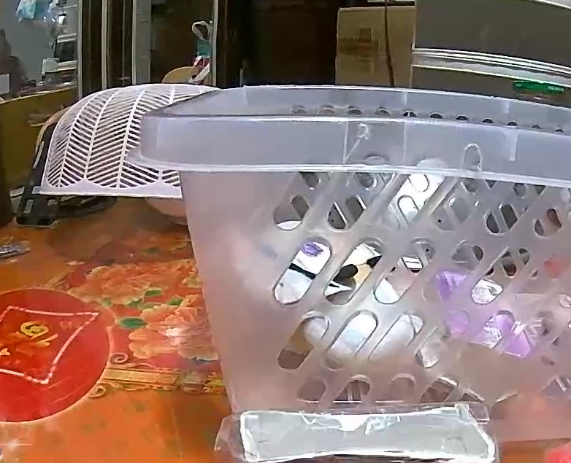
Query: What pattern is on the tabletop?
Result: It has a floral print in orange and red.
Query: Estimate how far the point at x=382, y=372 lies from the white slotted lid at x=107, y=143 in the physical scene. Answer in cm.
Result: Approx. 28.9 cm.
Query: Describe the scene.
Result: A translucent plastic basket holding several items stands on an orange-red tabletop with a floral print. A white slotted plastic piece is behind it on the left, and a shiny, clear-wrapped object is in front. The background is a cluttered room with a cardboard box.
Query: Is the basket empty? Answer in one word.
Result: No
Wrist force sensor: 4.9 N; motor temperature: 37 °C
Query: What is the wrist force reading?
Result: 4.9 N
Query: Nearer to camera: the point at x=493, y=144, or the white slotted lid at x=107, y=143?
Result: The point at x=493, y=144.
